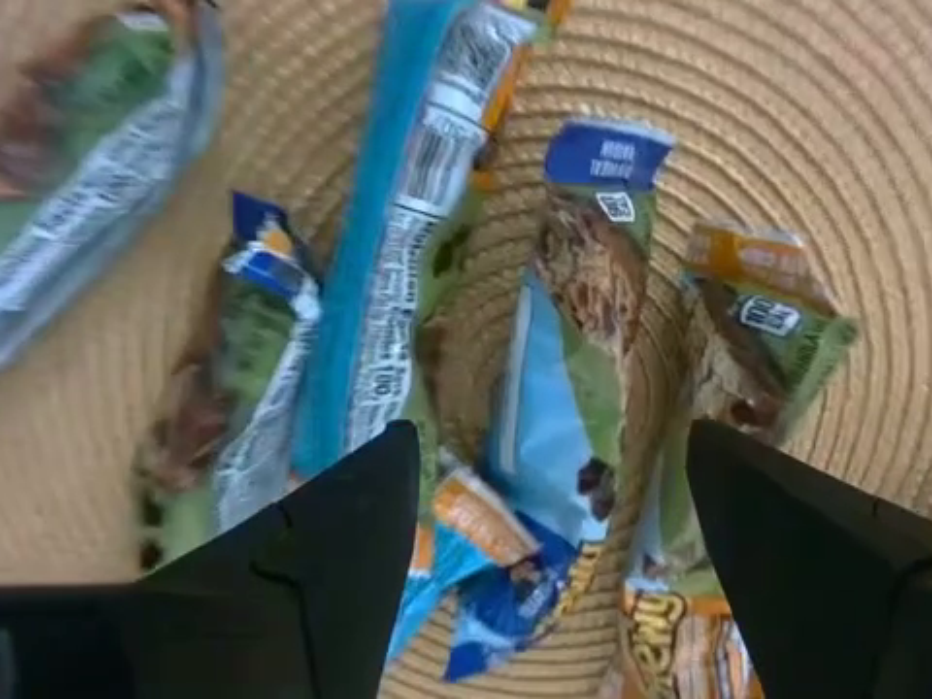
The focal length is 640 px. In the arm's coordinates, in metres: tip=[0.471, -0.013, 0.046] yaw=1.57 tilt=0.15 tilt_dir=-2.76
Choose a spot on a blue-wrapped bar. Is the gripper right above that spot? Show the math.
Blue-wrapped bar: pixel (552, 369)
Where the gripper would land: (566, 405)
Error right in the image ~ -0.002 m
Error up in the image ~ 0.007 m
Image right, in the arm's axes = (cos(yaw), sin(yaw)) = (cos(1.57), sin(1.57)) = (0.001, 1.000)
Image up, in the arm's axes = (-sin(yaw), cos(yaw)) = (-1.000, 0.001)
Move = error right * image right + error up * image up = -0.002 * (0.001, 1.000) + 0.007 * (-1.000, 0.001) = (-0.007, -0.002) m
Goal = tip + move = (0.471, -0.013) + (-0.007, -0.002) = (0.464, -0.015) m
Distance to move = sqrt((-0.007)**2 + (-0.002)**2) = 0.007 m
Lined up (within 0.02 m)? 0.007 < 0.02, so yes
